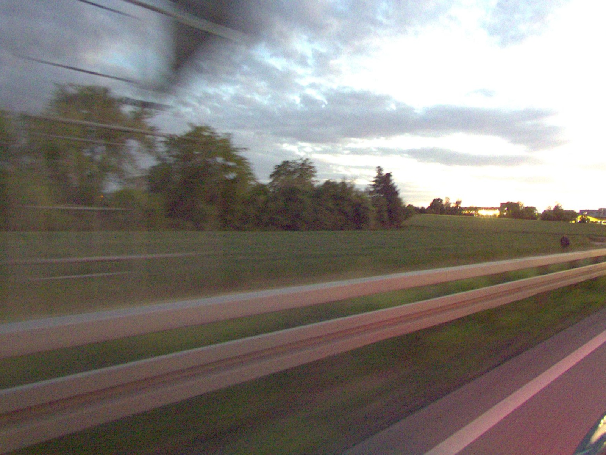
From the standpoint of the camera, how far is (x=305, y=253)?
54.8ft

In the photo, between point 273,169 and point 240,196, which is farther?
point 273,169

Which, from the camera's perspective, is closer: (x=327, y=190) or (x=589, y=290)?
(x=589, y=290)

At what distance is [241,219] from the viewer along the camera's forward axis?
39789 mm

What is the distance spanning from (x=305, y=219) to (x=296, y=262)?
29.1 m

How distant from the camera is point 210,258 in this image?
47.4 feet

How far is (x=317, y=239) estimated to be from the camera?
2644 centimetres

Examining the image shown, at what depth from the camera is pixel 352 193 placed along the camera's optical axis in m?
50.1

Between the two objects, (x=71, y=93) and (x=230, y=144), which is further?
(x=230, y=144)

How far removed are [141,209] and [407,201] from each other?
39.0 meters

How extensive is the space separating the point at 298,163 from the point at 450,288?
201 ft

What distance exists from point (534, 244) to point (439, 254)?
14201 millimetres

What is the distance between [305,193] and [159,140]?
16.9 meters

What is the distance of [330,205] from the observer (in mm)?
46375

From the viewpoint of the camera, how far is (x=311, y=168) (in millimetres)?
67930

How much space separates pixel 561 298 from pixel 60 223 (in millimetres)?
31588

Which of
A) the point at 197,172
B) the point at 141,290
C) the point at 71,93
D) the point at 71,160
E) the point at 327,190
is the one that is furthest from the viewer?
the point at 327,190

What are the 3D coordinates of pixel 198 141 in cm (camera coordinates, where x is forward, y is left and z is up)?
(3891, 1067, 845)

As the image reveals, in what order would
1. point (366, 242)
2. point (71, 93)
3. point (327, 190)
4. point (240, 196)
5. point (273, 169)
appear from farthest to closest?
point (273, 169)
point (327, 190)
point (240, 196)
point (366, 242)
point (71, 93)

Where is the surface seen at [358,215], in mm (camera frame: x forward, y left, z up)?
(51056, -7654, 1540)

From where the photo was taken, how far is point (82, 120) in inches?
115

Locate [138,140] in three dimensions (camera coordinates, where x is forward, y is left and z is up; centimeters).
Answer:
(4310, 1851, 945)

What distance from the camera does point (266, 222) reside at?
4199 cm
